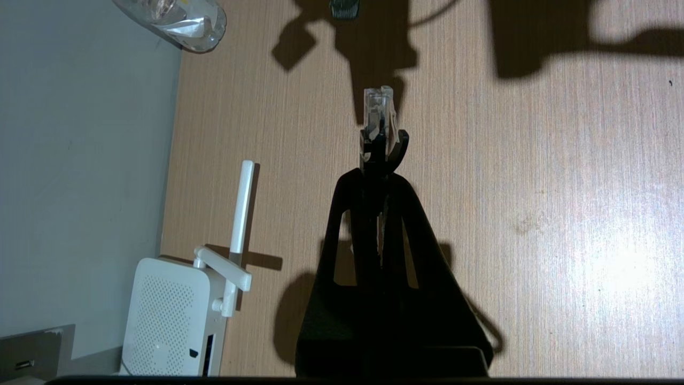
Range to point [356, 109]? Use metres. Digits only.
0.354
Is point [474, 58] more remote from the camera than point [116, 305]?
No.
depth of point [276, 130]
Use metres. Digits only.
0.393
In this image, which is closer: point [271, 212] or point [439, 126]?
point [439, 126]
Checking: how far is point [155, 110] from my camera right now? Use metres. Digits only.
0.421
Judging from the image, how far is point [271, 212] from point [474, 58]? Use metres. Digits only.
0.255
